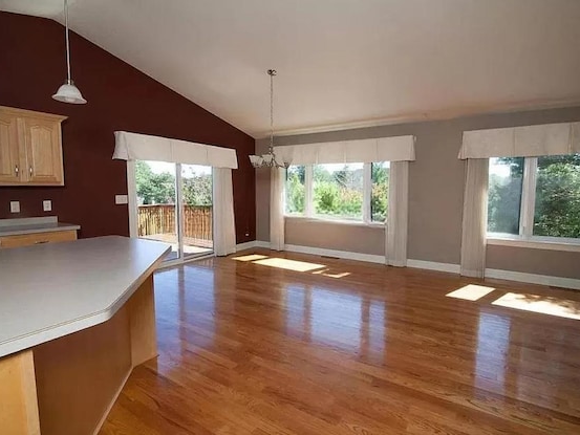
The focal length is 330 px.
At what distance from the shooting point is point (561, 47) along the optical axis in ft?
10.6

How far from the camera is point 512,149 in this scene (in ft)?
14.9

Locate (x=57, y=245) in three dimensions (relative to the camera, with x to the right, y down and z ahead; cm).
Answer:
(-178, 22, 255)

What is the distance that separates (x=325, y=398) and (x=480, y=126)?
14.8ft

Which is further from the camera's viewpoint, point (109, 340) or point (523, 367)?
point (523, 367)

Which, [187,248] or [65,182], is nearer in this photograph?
[65,182]

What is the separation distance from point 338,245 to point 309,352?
3799 mm

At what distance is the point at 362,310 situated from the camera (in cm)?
362

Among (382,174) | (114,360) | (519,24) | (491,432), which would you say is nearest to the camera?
(491,432)

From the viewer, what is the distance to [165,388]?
2.27 m

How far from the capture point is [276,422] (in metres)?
1.93

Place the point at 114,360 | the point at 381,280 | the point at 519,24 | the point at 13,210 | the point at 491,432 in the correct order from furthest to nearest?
1. the point at 381,280
2. the point at 13,210
3. the point at 519,24
4. the point at 114,360
5. the point at 491,432

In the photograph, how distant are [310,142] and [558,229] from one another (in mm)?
4219

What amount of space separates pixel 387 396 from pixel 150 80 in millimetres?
5303

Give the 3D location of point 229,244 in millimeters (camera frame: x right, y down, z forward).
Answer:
(-1205, 543, 6547)

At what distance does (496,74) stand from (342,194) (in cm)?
317

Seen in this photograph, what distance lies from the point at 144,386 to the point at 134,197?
339 centimetres

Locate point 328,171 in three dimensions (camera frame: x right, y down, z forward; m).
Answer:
(0.77, -0.91, 6.48)

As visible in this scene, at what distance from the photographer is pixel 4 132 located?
11.4 feet

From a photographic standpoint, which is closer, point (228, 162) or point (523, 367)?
point (523, 367)

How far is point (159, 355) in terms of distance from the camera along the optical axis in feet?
8.86

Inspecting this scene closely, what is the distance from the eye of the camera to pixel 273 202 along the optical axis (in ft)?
22.8

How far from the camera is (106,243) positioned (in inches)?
105
